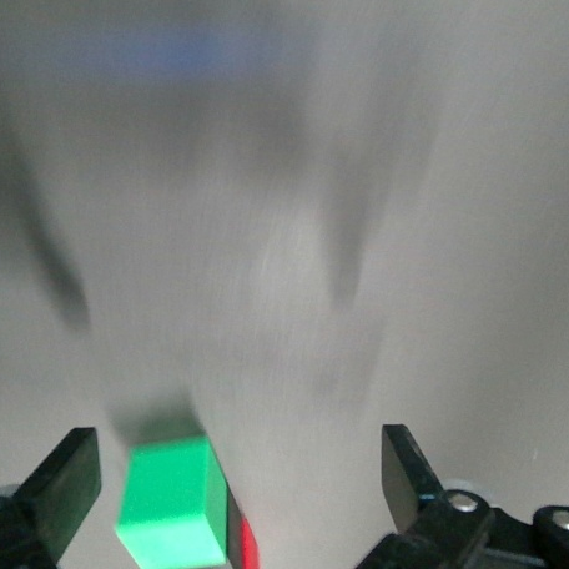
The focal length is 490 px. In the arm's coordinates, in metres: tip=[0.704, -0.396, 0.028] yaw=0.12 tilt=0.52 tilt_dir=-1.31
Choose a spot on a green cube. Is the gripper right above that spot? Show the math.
Green cube: pixel (172, 519)
Where the gripper would land: (238, 378)
Gap right in the image: about -0.027 m
Gap up in the image: about -0.029 m
Image right, in the arm's axes = (cos(yaw), sin(yaw)) = (cos(0.12), sin(0.12)) = (0.993, 0.120)
Image up, in the arm's axes = (-sin(yaw), cos(yaw)) = (-0.120, 0.993)
Move = gap right * image right + gap up * image up = -0.027 * (0.993, 0.120) + (-0.029) * (-0.120, 0.993) = (-0.023, -0.032) m
New position = tip + move = (0.704, -0.396) + (-0.023, -0.032) = (0.681, -0.428) m
Length of the move = sqrt((-0.023)^2 + (-0.032)^2) = 0.039 m
Lined up (within 0.02 m)? 0.039 >= 0.02, so no
